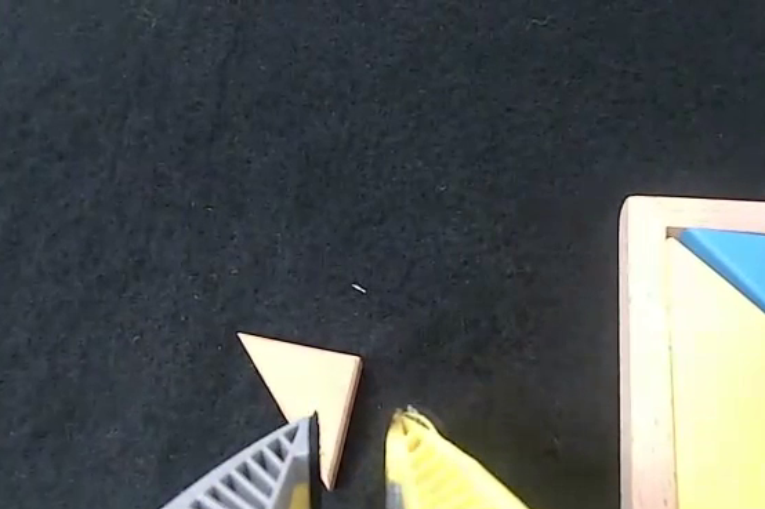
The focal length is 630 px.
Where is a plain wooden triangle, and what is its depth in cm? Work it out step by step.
Pixel: (305, 380)
Endpoints: (282, 412), (362, 366)
Apparent span = sqrt((362 - 282)**2 + (412 - 366)**2) = 92 px
True span ~ 2.4 cm
Distance = focal length * true span / apparent span = 630 * 2.4 / 92 = 16.4 cm
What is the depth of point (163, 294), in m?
0.187
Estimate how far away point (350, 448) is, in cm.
16.2
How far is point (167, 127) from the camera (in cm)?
21.1
